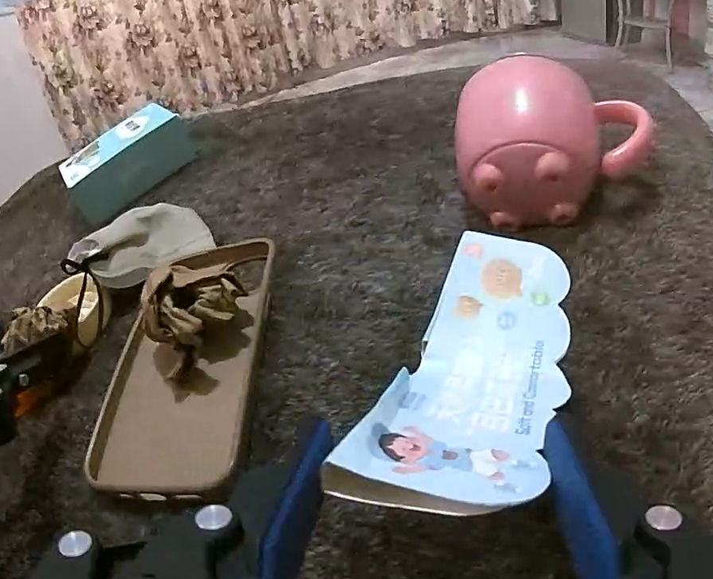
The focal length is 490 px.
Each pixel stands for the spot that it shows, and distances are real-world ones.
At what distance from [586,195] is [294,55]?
2.44 meters

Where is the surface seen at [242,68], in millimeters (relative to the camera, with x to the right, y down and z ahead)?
(-596, -1077, 2222)

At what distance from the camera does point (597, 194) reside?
0.769 ft

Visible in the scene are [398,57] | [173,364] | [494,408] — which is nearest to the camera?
[494,408]

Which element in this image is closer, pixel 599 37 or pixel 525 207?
pixel 525 207

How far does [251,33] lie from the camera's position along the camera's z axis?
7.007ft

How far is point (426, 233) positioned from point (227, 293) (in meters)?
0.10

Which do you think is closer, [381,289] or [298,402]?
[298,402]

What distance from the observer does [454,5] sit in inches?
93.41

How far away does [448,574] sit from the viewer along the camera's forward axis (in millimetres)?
125

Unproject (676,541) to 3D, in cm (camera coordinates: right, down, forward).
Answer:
(4.9, 4.0, 5.8)

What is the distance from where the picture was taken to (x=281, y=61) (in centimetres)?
230.7

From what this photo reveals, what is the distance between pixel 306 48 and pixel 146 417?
97.68 inches

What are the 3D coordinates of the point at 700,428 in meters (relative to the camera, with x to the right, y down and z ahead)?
(0.114, 0.048, 0.132)

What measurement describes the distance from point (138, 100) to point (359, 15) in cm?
120.0

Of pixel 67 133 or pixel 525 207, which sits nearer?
pixel 525 207

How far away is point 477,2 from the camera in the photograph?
2.38 metres

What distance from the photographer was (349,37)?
2.35 metres

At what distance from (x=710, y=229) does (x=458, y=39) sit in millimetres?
2730

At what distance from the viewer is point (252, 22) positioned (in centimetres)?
210.1

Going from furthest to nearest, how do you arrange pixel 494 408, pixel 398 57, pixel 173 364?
pixel 398 57 → pixel 173 364 → pixel 494 408

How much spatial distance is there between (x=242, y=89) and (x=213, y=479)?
2435 millimetres

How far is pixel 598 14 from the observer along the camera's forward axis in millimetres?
2107
